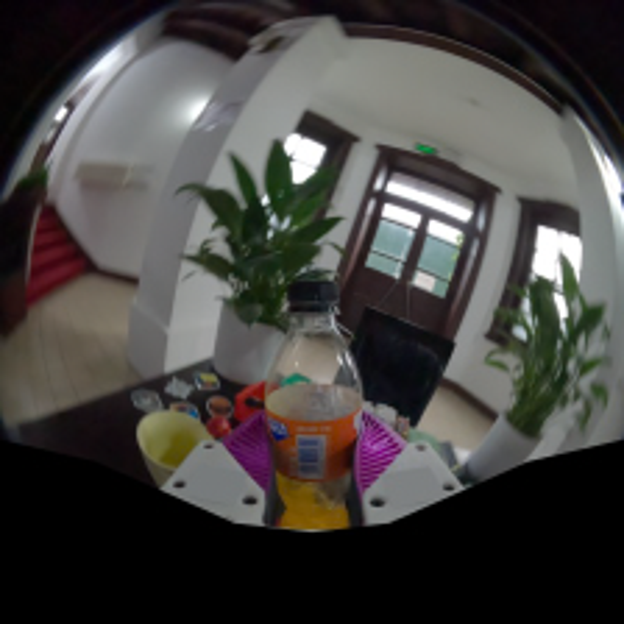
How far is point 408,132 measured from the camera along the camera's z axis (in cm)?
271.6

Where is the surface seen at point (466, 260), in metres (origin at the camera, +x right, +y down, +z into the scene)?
(2.229, -0.731, 2.983)

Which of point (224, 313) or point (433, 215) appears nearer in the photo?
point (224, 313)

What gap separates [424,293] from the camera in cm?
332.0

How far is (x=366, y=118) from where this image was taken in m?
2.781

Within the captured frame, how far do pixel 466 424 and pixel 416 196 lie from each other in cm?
328.7

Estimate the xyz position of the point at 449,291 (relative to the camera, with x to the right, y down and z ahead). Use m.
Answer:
(1.986, -0.285, 3.146)

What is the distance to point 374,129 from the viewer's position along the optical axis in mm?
3035

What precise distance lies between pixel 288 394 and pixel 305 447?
0.026 m

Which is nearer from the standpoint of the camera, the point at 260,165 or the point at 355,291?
the point at 260,165

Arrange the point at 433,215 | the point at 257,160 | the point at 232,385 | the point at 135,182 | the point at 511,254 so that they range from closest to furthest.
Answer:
the point at 232,385 < the point at 257,160 < the point at 135,182 < the point at 511,254 < the point at 433,215

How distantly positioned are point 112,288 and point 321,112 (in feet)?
12.315

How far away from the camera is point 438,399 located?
8.724ft

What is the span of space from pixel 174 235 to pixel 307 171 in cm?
303.4

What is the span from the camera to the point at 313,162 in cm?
338.5

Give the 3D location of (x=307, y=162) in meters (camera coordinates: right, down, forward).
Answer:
(-0.090, -2.327, 3.333)

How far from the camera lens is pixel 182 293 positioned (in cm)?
111.8

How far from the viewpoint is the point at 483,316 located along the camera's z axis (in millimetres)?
2708

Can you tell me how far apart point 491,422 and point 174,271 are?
12.388 feet

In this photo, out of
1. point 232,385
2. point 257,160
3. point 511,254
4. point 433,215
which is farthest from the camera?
point 433,215

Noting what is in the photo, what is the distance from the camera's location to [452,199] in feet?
9.889

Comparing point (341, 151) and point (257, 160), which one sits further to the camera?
point (341, 151)

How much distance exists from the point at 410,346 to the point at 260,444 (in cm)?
88.1
